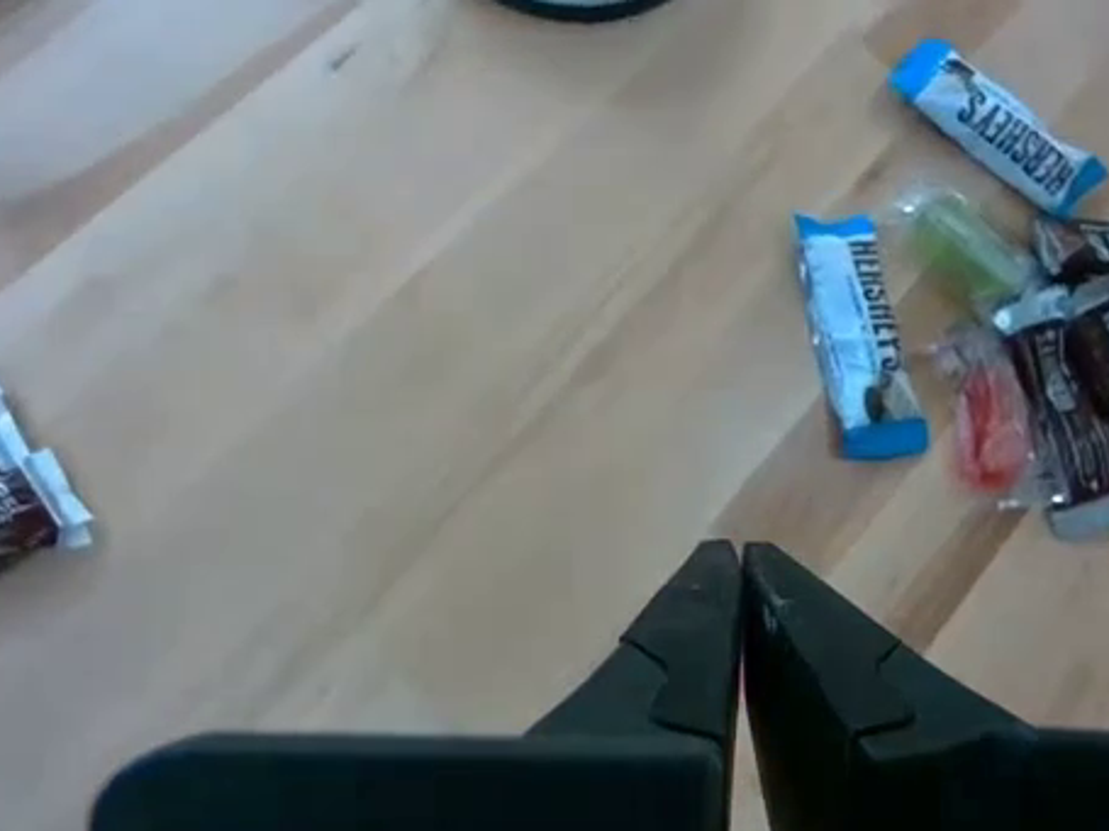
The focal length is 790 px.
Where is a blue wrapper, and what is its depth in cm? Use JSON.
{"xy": [854, 327], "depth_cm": 28.6}
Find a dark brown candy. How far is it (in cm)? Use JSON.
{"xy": [1088, 252], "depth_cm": 30.4}
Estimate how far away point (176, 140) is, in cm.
27.3
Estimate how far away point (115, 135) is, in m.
0.270
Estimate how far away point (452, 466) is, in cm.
26.8
